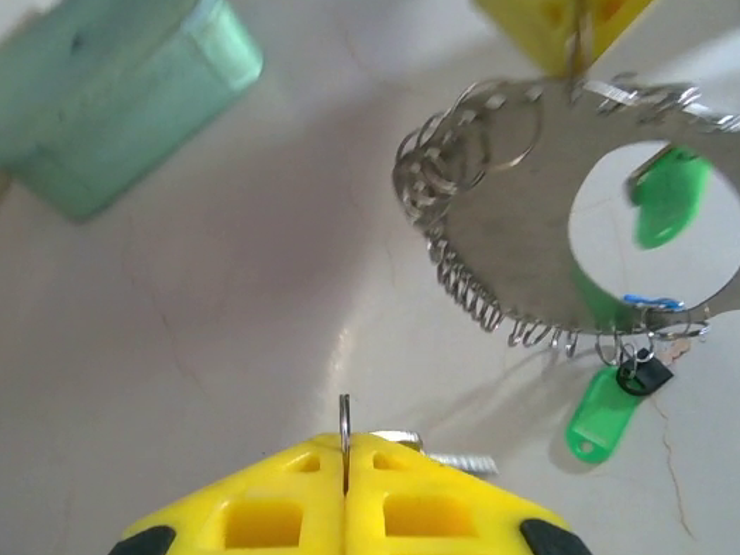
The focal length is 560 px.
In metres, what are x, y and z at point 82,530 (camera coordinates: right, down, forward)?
(-0.183, 0.161, 0.345)

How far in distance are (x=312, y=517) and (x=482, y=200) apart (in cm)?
11.8

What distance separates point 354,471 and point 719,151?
0.118 meters

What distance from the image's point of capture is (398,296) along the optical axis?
0.344m

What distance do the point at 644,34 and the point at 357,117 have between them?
20.7 centimetres

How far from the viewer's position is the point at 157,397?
0.374 meters

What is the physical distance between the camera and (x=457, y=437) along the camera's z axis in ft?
0.953

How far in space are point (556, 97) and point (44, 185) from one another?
1.531 feet

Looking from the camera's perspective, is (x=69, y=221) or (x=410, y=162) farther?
(x=69, y=221)

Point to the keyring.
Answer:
(494, 204)

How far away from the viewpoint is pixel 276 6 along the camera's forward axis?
56.7 cm

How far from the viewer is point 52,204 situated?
489mm

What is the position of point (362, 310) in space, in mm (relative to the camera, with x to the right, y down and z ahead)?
(-5, 21, 348)

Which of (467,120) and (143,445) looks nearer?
(467,120)

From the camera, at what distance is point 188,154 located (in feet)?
1.630

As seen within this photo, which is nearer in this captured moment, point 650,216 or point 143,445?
point 650,216

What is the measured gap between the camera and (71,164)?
0.460 metres

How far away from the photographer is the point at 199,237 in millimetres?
437
